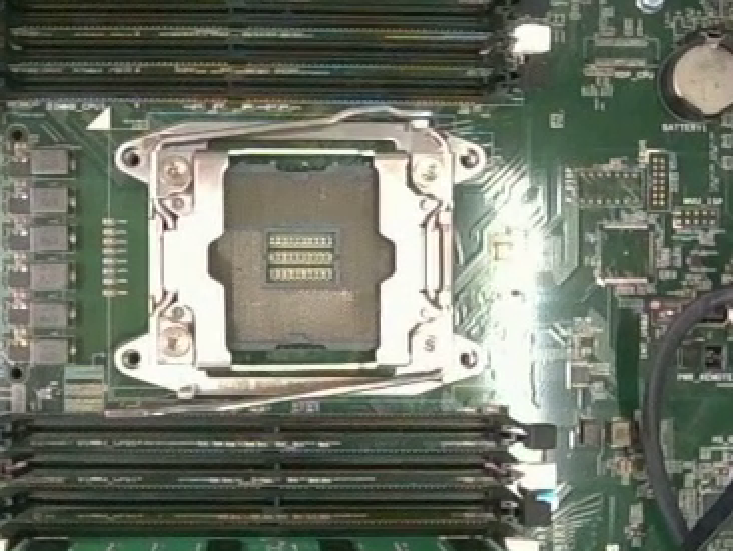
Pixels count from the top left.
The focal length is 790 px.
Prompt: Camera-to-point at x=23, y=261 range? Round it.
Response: about 21 centimeters

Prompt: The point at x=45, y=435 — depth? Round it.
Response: about 21 centimeters

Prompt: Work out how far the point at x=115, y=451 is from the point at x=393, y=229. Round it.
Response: about 10 centimeters

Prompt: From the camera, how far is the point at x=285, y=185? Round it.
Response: about 22 centimeters

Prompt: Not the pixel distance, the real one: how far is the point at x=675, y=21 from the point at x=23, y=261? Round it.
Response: about 20 centimeters

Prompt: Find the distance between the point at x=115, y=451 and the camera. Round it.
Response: about 21 centimeters

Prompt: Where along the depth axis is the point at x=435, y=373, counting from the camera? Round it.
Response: about 22 centimeters

